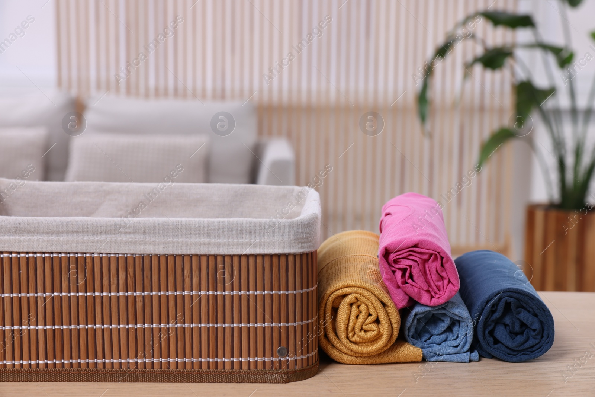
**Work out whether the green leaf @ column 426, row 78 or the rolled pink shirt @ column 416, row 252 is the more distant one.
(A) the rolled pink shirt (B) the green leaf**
B

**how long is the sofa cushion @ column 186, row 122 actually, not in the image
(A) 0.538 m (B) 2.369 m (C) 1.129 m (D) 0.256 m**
A

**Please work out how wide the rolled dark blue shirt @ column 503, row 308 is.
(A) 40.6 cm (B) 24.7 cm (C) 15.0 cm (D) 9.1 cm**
D

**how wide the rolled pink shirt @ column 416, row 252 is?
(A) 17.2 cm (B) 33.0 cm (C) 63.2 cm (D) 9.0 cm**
D

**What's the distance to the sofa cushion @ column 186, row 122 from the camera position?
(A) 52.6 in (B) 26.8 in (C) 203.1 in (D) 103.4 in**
D

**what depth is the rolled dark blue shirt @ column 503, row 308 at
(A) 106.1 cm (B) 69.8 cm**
A

